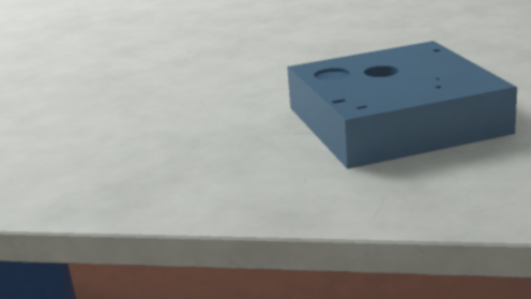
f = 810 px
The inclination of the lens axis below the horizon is 24 deg.
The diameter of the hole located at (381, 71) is 0.035 metres.
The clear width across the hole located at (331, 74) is 0.037 metres.
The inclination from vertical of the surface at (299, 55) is 90 deg.
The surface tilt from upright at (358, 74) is 89 deg.
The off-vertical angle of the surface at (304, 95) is 0 deg.
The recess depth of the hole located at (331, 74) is 0.004 metres.
